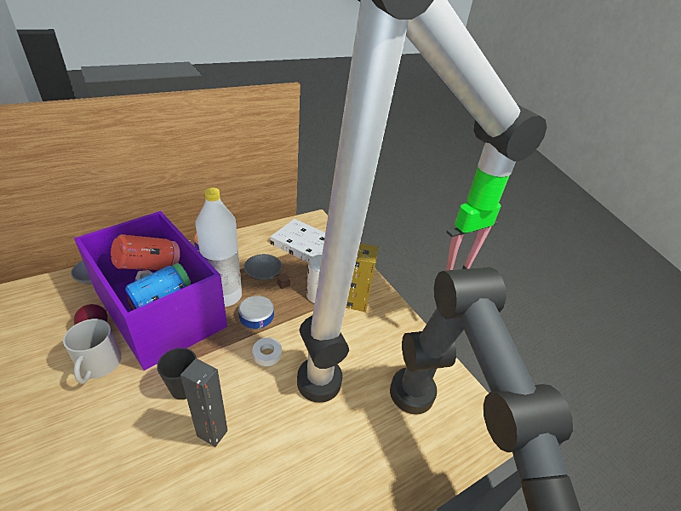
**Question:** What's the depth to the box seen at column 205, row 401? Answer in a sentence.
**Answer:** The box seen at column 205, row 401 sits about 66.2 cm away.

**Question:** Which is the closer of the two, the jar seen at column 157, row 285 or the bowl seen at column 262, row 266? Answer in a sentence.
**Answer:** The jar is the nearer one.

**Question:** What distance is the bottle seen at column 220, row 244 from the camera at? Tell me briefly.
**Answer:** Approximately 90.7 cm.

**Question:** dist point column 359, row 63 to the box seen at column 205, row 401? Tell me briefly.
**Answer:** Roughly 55.4 cm.

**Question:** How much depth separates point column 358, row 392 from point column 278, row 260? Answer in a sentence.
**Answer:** It's 27.0 cm farther away.

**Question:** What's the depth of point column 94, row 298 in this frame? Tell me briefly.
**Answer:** Maybe 101.4 cm.

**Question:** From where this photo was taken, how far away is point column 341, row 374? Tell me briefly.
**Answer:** About 87.4 cm from the camera.

